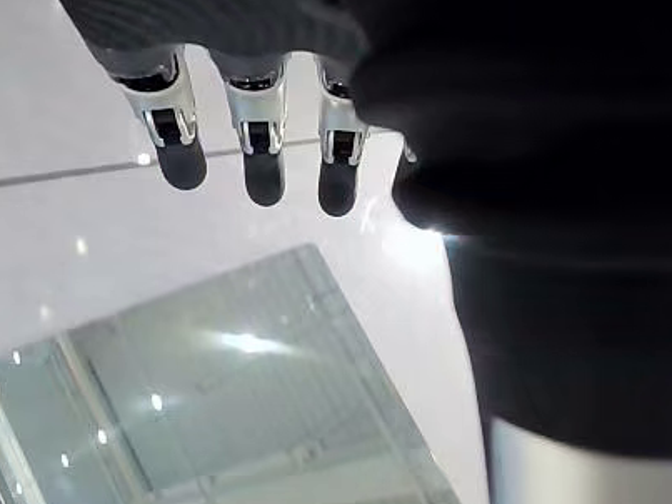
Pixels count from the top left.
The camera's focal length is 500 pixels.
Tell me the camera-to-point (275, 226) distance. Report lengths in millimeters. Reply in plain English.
It's about 897 millimeters away.

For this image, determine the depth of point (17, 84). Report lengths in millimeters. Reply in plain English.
Maybe 669 millimeters.

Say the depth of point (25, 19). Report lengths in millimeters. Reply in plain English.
I'd say 722 millimeters.

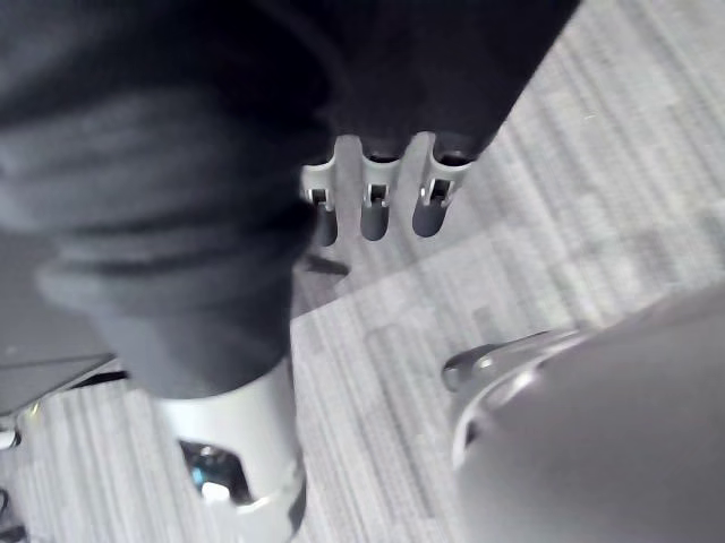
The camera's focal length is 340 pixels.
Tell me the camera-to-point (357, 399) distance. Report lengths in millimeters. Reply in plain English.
It's about 706 millimeters away.

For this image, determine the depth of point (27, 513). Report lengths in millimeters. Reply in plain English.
Maybe 1169 millimeters.

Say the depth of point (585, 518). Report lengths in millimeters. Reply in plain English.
I'd say 103 millimeters.

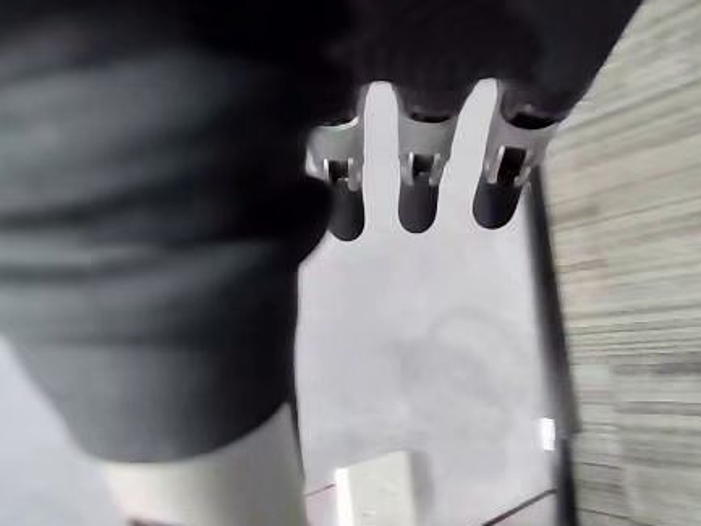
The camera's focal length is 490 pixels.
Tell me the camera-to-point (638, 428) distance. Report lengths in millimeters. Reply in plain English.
It's about 591 millimeters away.

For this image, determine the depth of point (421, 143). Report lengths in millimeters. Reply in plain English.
Maybe 136 millimeters.

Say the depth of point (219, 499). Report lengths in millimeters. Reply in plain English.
I'd say 62 millimeters.

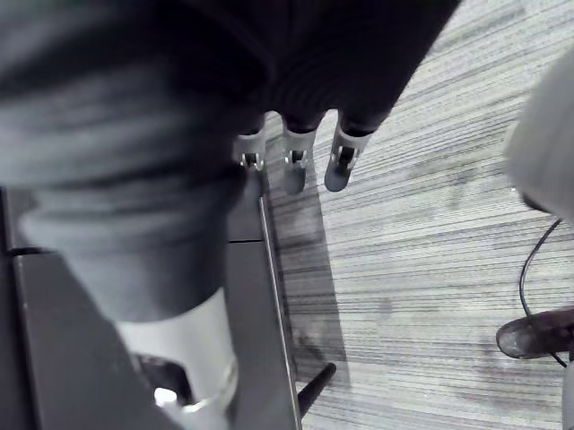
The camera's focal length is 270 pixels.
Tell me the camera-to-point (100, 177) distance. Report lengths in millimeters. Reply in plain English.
It's about 44 millimeters away.

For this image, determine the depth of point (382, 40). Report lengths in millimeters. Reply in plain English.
Maybe 62 millimeters.

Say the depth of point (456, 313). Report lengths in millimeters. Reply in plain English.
I'd say 537 millimeters.

